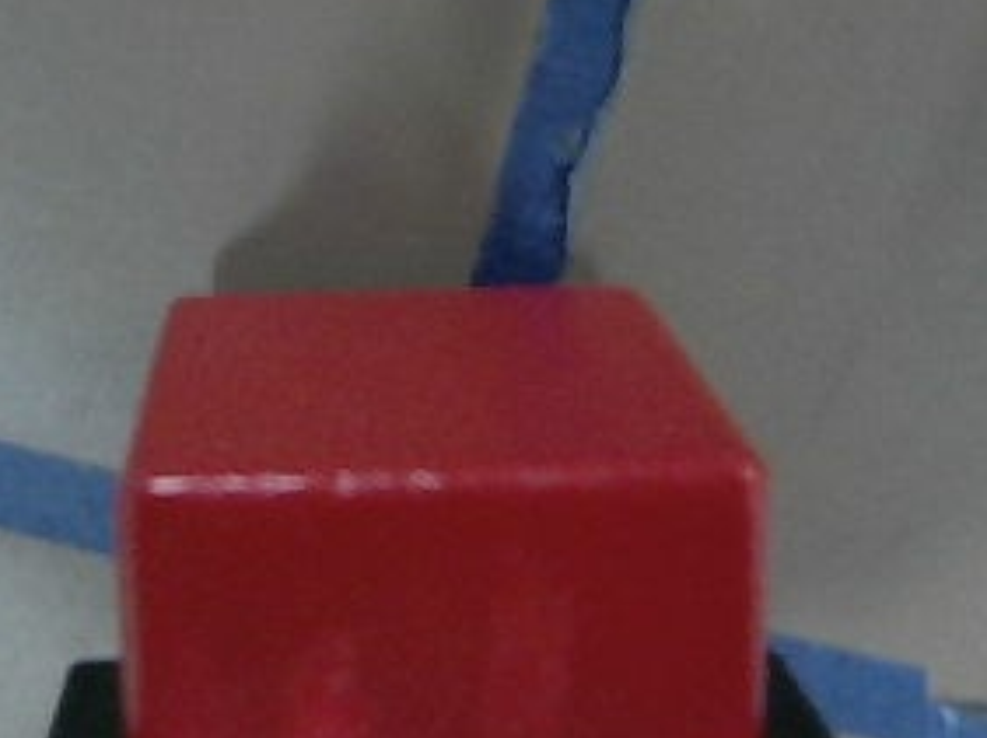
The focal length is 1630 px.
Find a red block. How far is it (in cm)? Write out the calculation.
Position in the image: (446, 526)
Edges: (127, 643), (761, 643)
Size in pixels = 761 - 127 = 634 px
True size ≈ 4.9 cm
Distance from the camera = focal length * true size / size in pixels = 1630 * 4.9 / 634 = 12.6 cm
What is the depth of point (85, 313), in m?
0.176
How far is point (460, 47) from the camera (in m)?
0.167
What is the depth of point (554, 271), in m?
0.171
